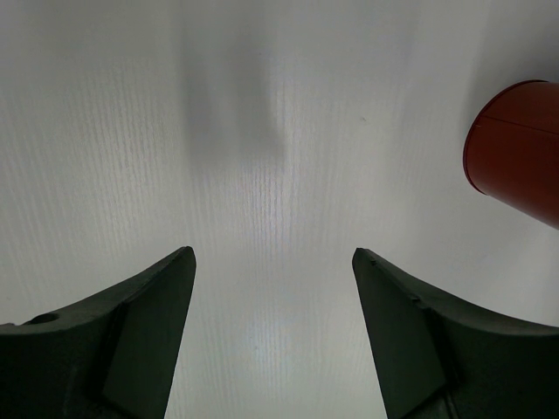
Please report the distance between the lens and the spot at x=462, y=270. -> Looks like 29.4cm.
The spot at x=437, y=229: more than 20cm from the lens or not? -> Yes.
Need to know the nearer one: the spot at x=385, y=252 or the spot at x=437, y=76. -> The spot at x=437, y=76.
